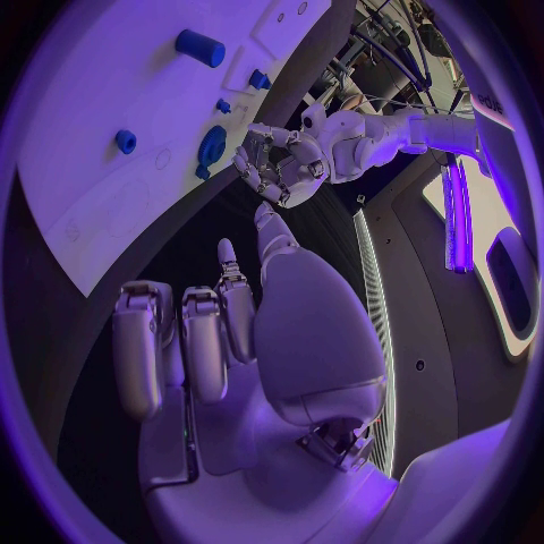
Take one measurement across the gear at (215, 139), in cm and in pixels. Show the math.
Actual span ~ 5.9 cm
Opposite edges: (203, 164), (222, 126)
Span in pixels = sqrt((222 - 203)**2 + (164 - 126)**2) = 42 px
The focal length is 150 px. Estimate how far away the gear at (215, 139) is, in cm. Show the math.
Distance from the camera = focal length * actual span / span in pixels = 150 * 5.9 / 42 = 21.1 cm
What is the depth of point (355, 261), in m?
1.756
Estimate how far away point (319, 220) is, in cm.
147.9
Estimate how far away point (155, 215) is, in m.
0.194
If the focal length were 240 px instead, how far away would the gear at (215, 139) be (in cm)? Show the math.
Distance from the camera = focal length * actual span / span in pixels = 240 * 5.9 / 42 = 33.7 cm
